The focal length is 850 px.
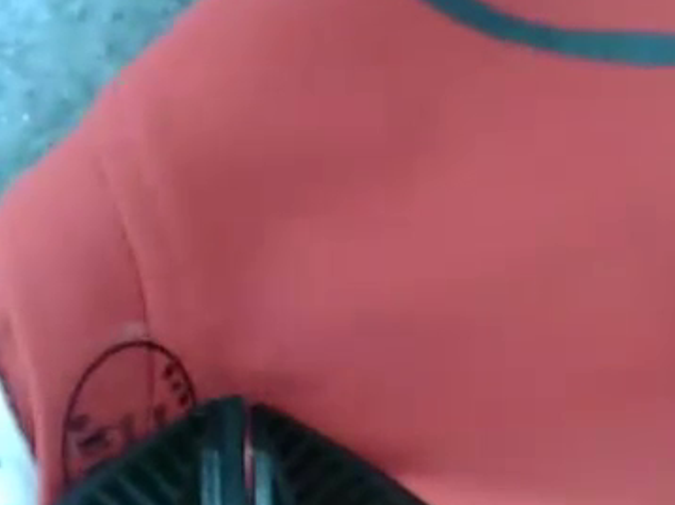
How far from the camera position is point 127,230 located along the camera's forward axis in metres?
0.113

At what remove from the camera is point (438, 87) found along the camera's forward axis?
4.34 inches

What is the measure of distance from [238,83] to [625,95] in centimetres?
4.9

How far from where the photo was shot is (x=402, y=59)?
0.358ft

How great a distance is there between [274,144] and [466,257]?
3.0 centimetres

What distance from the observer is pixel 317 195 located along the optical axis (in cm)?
11.3

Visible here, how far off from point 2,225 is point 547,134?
0.074 metres

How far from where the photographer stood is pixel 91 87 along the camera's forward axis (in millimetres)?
116

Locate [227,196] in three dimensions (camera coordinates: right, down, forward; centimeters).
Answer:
(-1.5, -0.7, 11.2)

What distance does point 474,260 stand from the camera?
116 mm

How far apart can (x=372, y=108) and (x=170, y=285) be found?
3.6cm

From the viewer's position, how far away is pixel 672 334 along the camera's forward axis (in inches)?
4.61

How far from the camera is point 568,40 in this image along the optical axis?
0.109m

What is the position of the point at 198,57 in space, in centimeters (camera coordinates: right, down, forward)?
(-1.8, -2.5, 10.8)

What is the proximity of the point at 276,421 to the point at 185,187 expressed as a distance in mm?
35

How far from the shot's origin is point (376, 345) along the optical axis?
0.390ft

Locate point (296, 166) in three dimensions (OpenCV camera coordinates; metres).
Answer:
(-0.005, -0.011, 0.111)

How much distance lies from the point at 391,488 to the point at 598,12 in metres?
0.064
